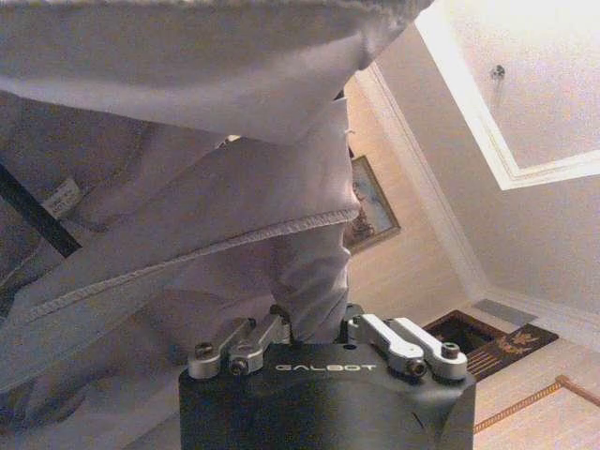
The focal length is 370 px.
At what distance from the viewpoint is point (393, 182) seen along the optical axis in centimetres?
336.9

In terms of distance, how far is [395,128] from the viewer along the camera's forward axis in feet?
10.927

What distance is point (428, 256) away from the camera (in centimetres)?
340.7

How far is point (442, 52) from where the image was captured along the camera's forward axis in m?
2.254

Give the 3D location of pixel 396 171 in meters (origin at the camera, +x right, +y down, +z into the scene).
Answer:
(0.924, -0.516, 3.366)

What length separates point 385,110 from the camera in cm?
332.2

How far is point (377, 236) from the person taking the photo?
3.351 m

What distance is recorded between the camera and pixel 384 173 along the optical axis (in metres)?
3.365

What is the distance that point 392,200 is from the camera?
11.046ft

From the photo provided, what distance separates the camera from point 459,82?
7.453 feet
